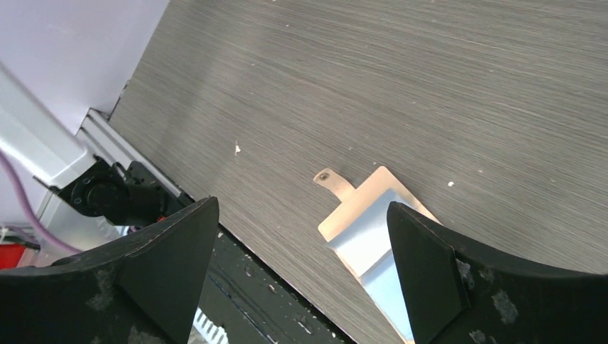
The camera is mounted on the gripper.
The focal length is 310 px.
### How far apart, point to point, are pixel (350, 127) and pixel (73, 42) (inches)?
about 21.2 in

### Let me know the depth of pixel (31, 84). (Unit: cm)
about 54.3 cm

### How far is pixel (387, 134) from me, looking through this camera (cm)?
about 34.3 cm

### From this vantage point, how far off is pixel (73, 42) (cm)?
about 55.3 cm

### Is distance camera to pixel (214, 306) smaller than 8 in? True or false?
false

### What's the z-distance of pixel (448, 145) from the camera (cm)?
about 31.3 cm

